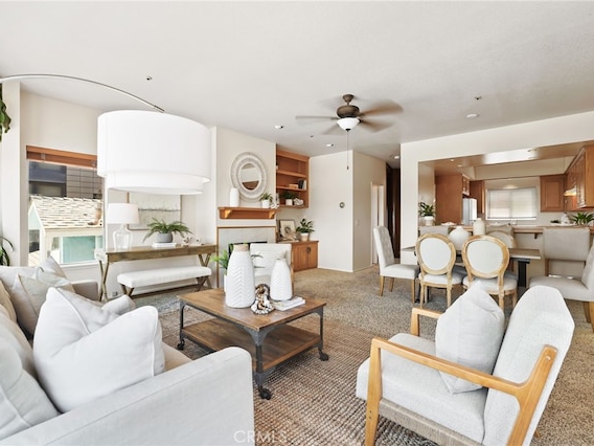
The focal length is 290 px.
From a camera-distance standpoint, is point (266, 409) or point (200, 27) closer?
point (266, 409)

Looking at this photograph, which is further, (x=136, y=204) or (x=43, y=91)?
(x=136, y=204)

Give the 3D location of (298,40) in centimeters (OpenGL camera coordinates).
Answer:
(1, 153, -245)

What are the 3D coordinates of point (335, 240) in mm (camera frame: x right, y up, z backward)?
(860, -391, -6586)

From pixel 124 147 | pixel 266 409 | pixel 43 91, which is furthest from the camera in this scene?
pixel 43 91

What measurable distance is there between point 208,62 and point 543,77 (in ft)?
11.2

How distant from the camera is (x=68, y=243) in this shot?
3.95 meters

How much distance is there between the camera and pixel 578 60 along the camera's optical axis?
272 centimetres

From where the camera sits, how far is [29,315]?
64.9 inches

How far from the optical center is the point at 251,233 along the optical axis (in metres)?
5.48

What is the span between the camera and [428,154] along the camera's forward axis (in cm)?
539

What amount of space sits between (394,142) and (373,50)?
3298mm

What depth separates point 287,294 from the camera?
235 cm

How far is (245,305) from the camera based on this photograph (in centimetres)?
225

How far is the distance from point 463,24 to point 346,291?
11.6ft

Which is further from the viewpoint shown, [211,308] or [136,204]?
[136,204]

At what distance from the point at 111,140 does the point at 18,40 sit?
6.92 ft

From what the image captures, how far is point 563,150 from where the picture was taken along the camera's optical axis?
4.50 metres

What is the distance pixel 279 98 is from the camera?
144 inches

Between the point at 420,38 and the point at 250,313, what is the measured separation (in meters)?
2.59

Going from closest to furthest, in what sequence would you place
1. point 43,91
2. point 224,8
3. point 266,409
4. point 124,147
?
point 124,147 < point 266,409 < point 224,8 < point 43,91

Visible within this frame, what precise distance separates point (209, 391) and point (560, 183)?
8.72 meters

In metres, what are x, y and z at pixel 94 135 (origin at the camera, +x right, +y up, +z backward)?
(-2.78, 1.20, -4.02)
